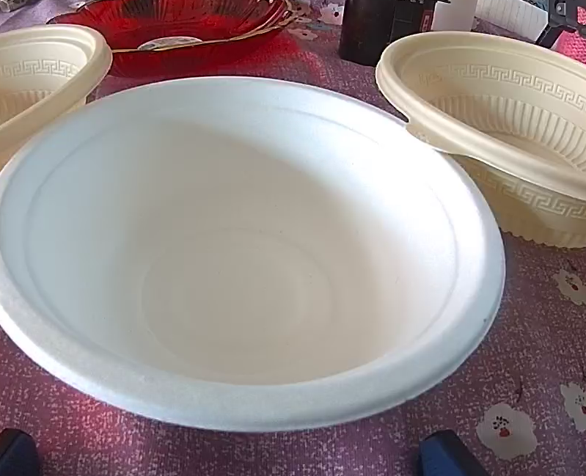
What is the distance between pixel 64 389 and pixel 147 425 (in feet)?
0.082

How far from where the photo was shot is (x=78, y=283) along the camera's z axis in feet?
0.348

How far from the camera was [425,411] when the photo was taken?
11.1 cm

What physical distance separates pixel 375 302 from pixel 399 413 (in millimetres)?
31

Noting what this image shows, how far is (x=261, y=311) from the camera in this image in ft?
0.405

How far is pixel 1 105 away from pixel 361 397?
0.724ft

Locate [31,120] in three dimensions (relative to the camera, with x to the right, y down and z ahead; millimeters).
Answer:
(-76, -38, 115)

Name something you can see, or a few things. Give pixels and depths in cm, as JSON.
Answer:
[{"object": "large white foam bowl", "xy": [238, 246], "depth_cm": 13.8}]

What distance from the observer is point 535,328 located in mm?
136

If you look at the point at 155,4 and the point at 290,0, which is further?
the point at 290,0

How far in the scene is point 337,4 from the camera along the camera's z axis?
361mm

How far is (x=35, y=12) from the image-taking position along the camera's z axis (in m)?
0.346

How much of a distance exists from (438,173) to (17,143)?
122 millimetres

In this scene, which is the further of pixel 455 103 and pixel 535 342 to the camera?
pixel 455 103

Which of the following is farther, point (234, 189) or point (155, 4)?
point (155, 4)

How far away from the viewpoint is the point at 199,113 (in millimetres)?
144

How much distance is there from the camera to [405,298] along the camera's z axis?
0.115m

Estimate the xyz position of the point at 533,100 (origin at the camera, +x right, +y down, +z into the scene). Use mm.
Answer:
(126, -74, 205)
